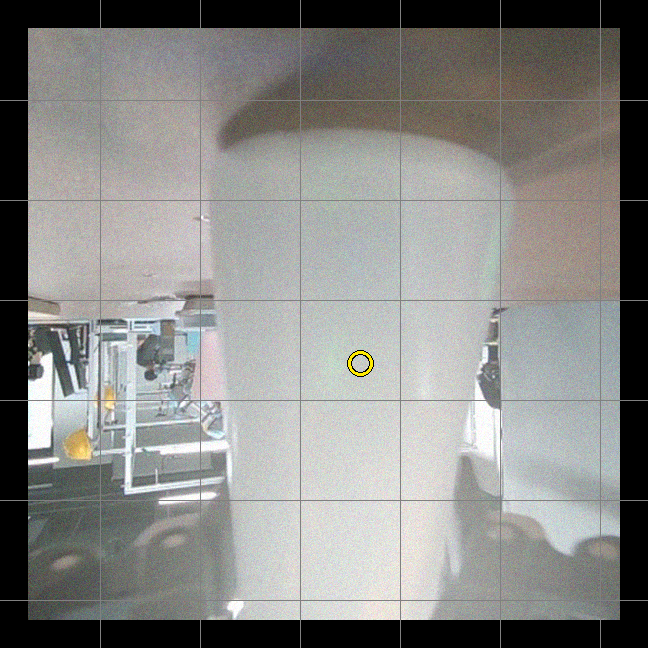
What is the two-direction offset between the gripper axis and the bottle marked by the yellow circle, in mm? 5 mm right / 49 mm up
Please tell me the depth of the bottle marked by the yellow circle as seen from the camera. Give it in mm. 108 mm
